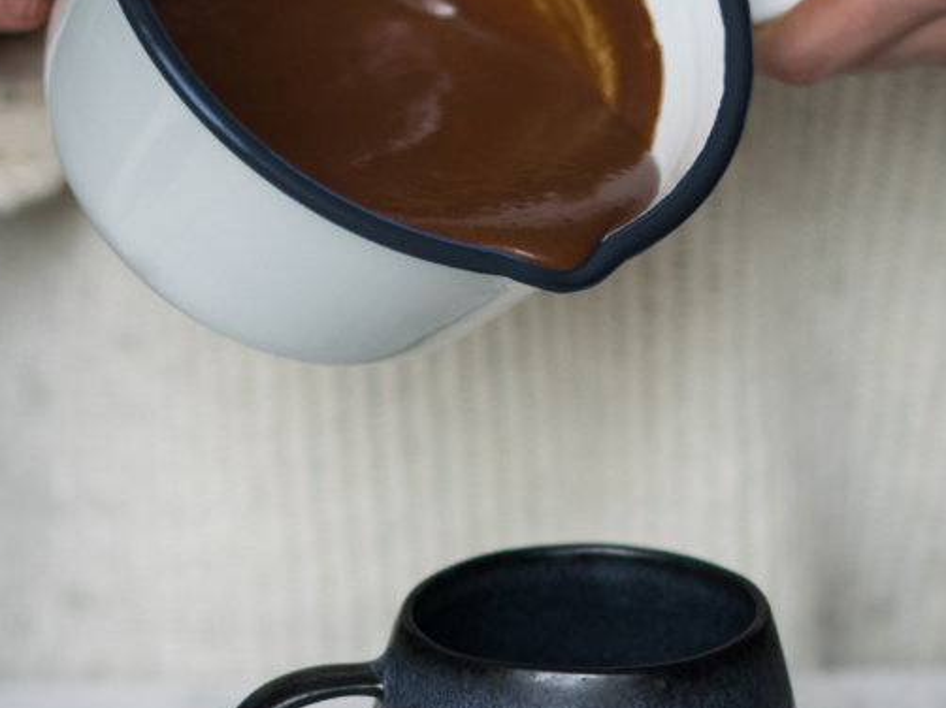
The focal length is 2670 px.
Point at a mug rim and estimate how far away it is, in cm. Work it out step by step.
Position in the image: (581, 552)
Edge pixels: (400, 612), (767, 603)
Size in pixels = sqrt((767 - 400)^2 + (612 - 603)^2) = 367 px
True size: about 8.2 cm
Distance from the camera = focal length * true size / size in pixels = 2670 * 8.2 / 367 = 59.7 cm
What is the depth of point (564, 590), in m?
0.608
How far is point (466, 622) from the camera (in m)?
0.597
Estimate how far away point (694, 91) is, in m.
0.589
